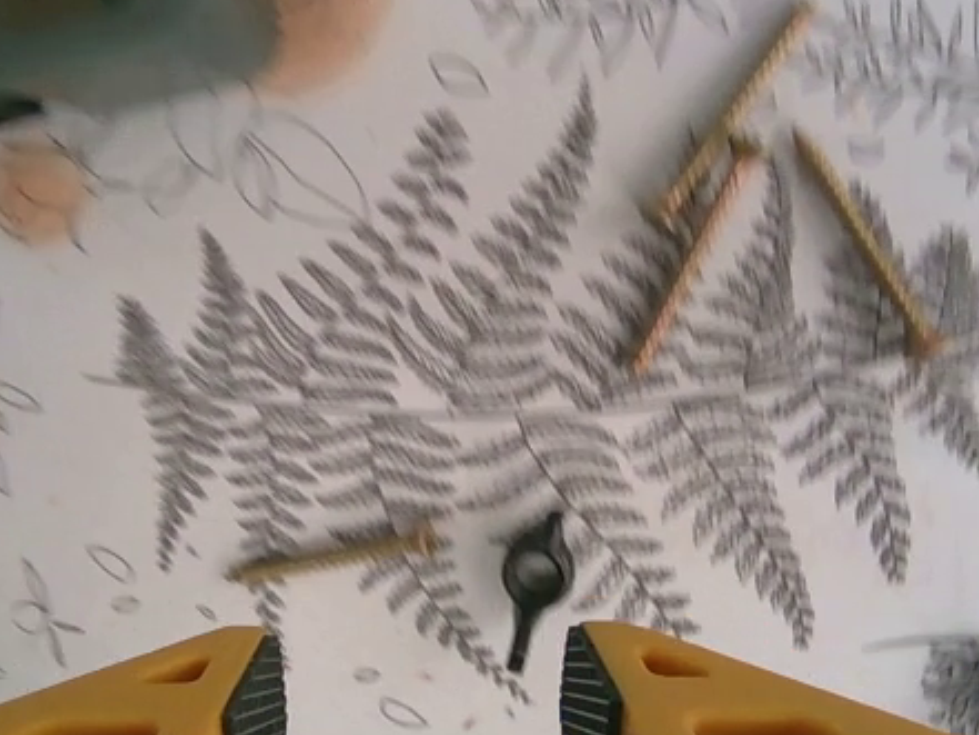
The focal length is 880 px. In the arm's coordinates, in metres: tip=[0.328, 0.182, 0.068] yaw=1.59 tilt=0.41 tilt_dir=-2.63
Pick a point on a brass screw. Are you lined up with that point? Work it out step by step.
Brass screw: pixel (922, 338)
Where the gripper would land: (490, 519)
Error right in the picture: about 0.066 m
Error up in the picture: about 0.031 m
Picture right, in the arm's axes = (cos(yaw), sin(yaw)) = (cos(1.59), sin(1.59)) = (-0.019, 1.000)
Picture up, in the arm's axes = (-sin(yaw), cos(yaw)) = (-1.000, -0.019)
Move = error right * picture right + error up * picture up = 0.066 * (-0.019, 1.000) + 0.031 * (-1.000, -0.019) = (-0.032, 0.065) m
Target = tip + move = (0.328, 0.182) + (-0.032, 0.065) = (0.296, 0.247) m
Length of the move = sqrt((-0.032)^2 + 0.065^2) = 0.072 m
Lined up (within 0.02 m)? 0.072 >= 0.02, so no
